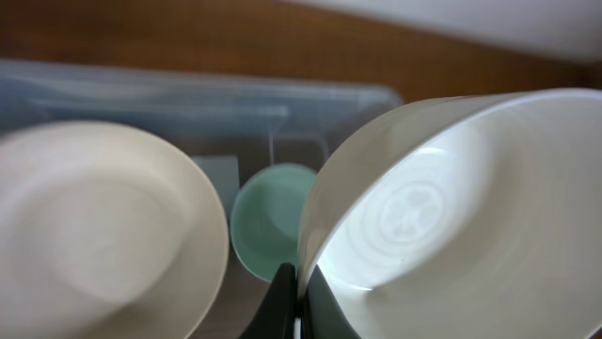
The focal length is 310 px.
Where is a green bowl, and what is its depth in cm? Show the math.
Pixel: (270, 199)
Edges: (256, 275), (280, 164)
Apparent span = √((280 − 256)² + (275 − 164)²) = 114 px
Real span ≈ 11.5 cm
Depth = focal length × real span / apparent span = 310 × 11.5 / 114 = 31.3 cm
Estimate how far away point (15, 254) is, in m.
0.243
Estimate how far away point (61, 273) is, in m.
0.257
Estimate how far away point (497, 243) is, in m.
0.143
